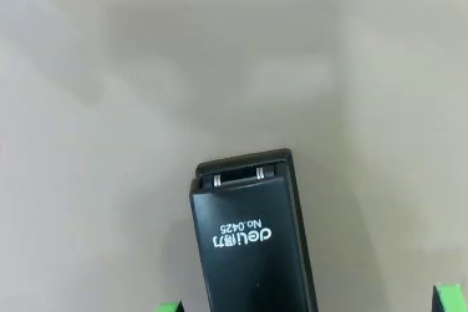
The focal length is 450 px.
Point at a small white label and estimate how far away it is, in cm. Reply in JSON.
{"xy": [247, 231], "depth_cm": 12.1}
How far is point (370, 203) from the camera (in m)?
0.158
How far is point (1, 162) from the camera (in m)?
0.157
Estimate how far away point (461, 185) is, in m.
0.156
